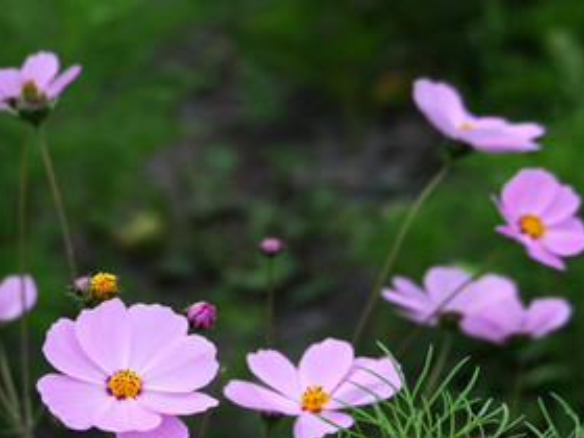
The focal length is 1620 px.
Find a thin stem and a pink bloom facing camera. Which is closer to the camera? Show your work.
Thin stem: pixel (397, 249), depth ≈ 76.4 cm
Pink bloom facing camera: pixel (128, 374), depth ≈ 64.2 cm
Compare the depths: 64.2 < 76.4
Answer: pink bloom facing camera
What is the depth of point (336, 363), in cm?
66.4
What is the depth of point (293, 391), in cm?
66.7
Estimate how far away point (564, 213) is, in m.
0.762
